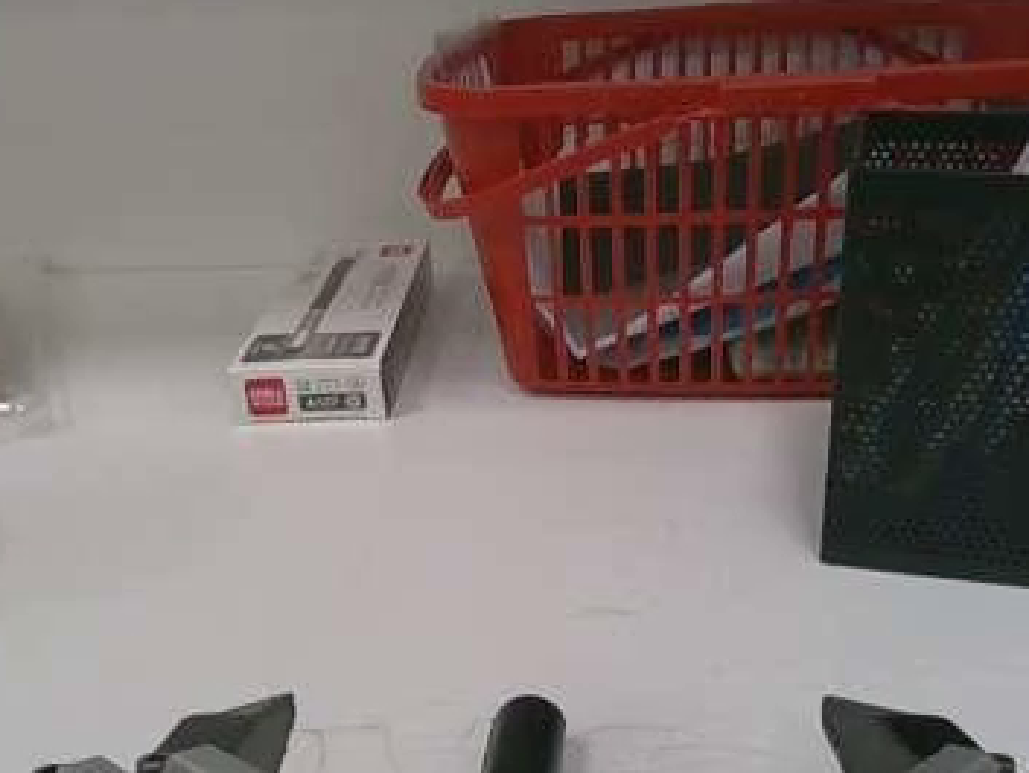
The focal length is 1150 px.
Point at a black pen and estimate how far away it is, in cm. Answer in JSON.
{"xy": [526, 756], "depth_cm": 23.6}
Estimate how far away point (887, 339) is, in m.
0.28
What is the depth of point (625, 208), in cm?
37.4
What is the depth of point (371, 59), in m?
0.53
